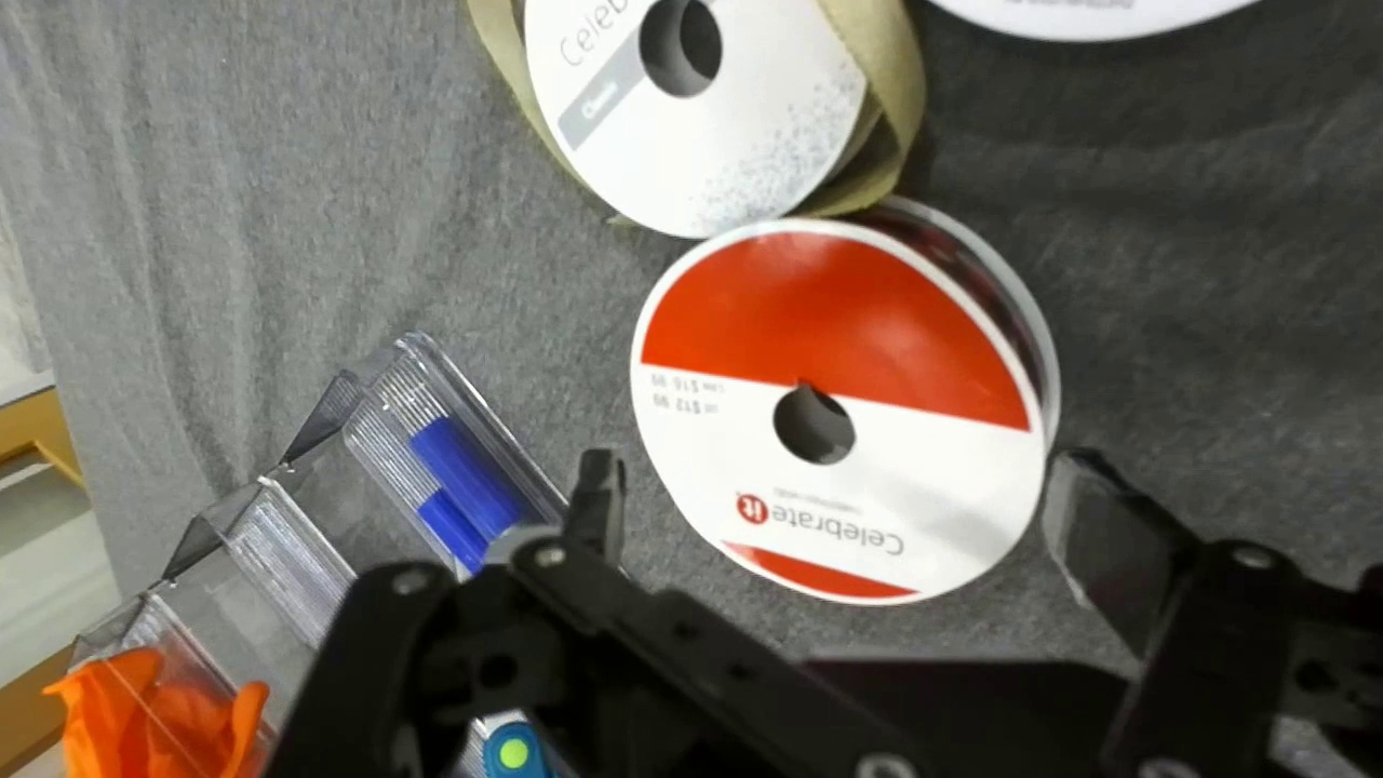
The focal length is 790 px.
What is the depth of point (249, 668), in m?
0.34
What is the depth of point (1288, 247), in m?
0.15
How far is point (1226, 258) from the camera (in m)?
0.15
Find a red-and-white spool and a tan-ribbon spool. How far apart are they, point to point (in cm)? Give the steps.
Red-and-white spool: at (869, 406), depth: about 17.4 cm
Tan-ribbon spool: at (735, 131), depth: about 16.7 cm
Gap in the image plane: about 6.5 cm
Depth gap = 17.4 - 16.7 = 0.7 cm
Straight-line distance = sqrt(gap in the image plane^2 + depth gap^2) = sqrt(6.5^2 + 0.7^2) = 6.5 cm
